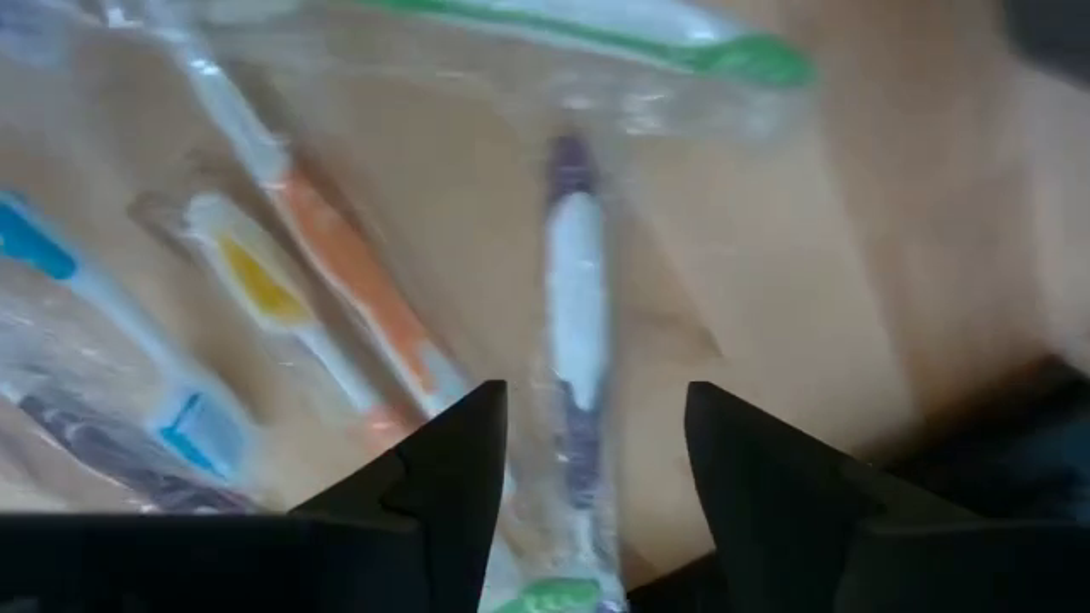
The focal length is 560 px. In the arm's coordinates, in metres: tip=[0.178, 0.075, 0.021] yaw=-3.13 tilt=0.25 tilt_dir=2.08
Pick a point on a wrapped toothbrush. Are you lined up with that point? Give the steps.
Wrapped toothbrush: pixel (576, 324)
Where the gripper would land: (570, 306)
Offset right in the image ≈ 0.001 m
Offset up in the image ≈ -0.006 m
Image right, in the arm's axes = (cos(yaw), sin(yaw)) = (cos(-3.13), sin(-3.13)) = (-1.000, -0.012)
Image up, in the arm's axes = (-sin(yaw), cos(yaw)) = (0.012, -1.000)
Move = offset right × image right + offset up × image up = 0.001 × (-1.000, -0.012) + (-0.006) × (0.012, -1.000) = (-0.001, 0.006) m
New position = tip + move = (0.178, 0.075) + (-0.001, 0.006) = (0.177, 0.081) m
Distance to move = √((-0.001)² + 0.006²) = 0.006 m
Lined up (within 0.02 m)? 0.006 < 0.02, so yes
